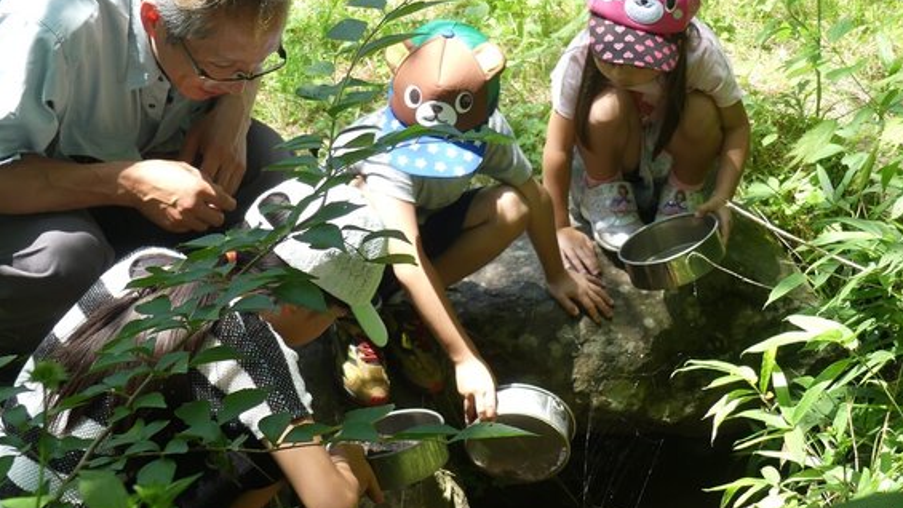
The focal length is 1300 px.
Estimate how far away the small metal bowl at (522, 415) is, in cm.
317.2
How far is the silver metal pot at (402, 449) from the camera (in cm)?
286.3
